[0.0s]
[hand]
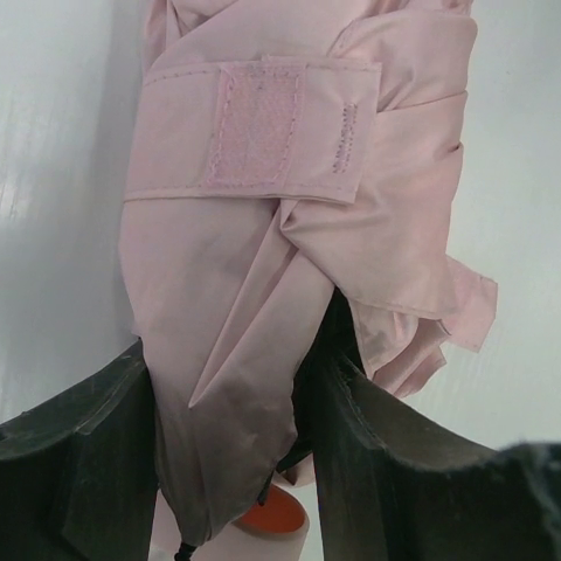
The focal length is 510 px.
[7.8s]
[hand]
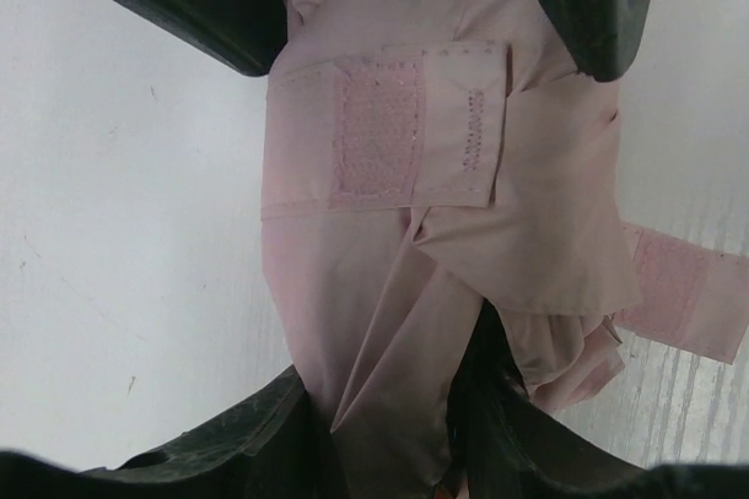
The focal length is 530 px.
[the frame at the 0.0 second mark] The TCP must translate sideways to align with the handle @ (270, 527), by 0.8 cm right.
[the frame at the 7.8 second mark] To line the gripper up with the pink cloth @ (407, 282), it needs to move 0.3 cm right.
